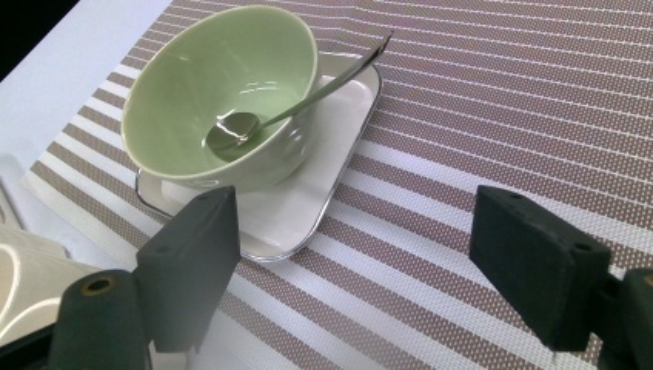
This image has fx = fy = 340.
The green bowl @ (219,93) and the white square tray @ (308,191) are 0.099 metres apart.
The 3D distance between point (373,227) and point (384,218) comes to 0.008 metres.
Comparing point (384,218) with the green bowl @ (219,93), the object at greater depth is the green bowl @ (219,93).
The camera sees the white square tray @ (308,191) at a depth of 0.212 metres.
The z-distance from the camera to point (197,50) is 0.221 metres.
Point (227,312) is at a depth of 0.196 metres.
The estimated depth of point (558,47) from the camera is 0.210 metres.
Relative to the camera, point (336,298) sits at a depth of 0.182 metres.
